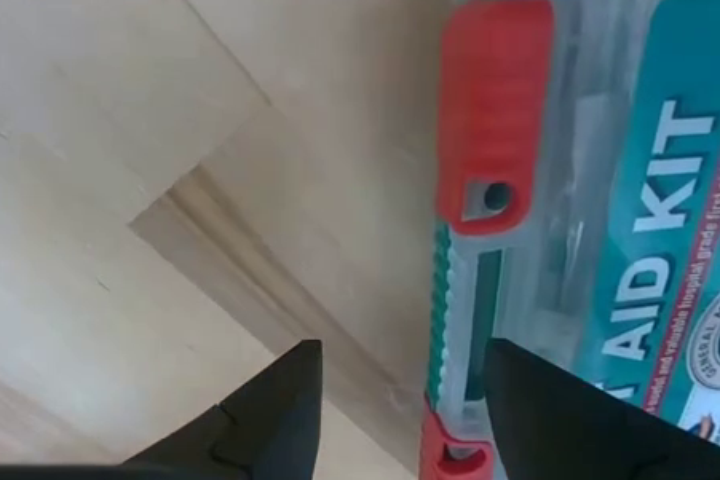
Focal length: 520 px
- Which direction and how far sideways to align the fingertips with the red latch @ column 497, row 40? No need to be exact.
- right 0.01 m
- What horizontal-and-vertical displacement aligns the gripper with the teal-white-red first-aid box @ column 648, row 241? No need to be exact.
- right 0.04 m; up 0.03 m
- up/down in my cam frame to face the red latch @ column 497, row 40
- up
